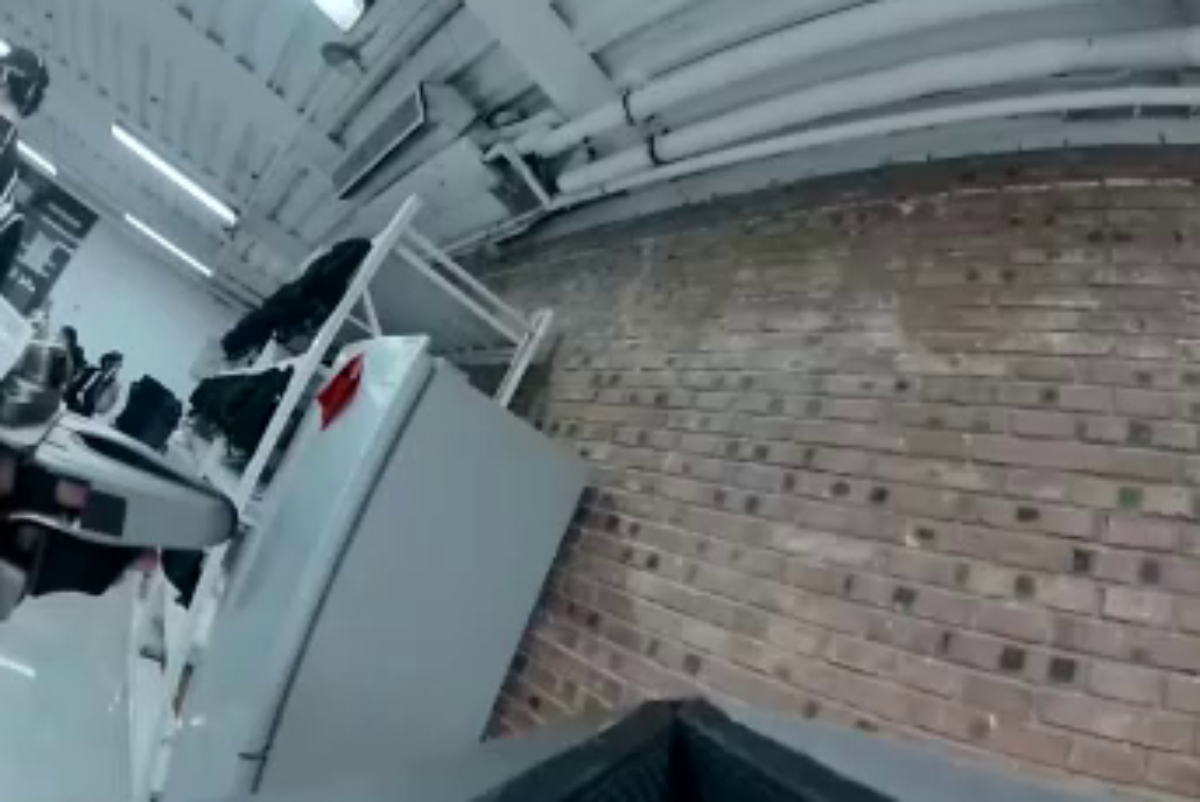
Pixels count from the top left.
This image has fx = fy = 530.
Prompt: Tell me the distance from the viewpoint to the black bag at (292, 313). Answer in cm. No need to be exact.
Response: Roughly 154 cm.

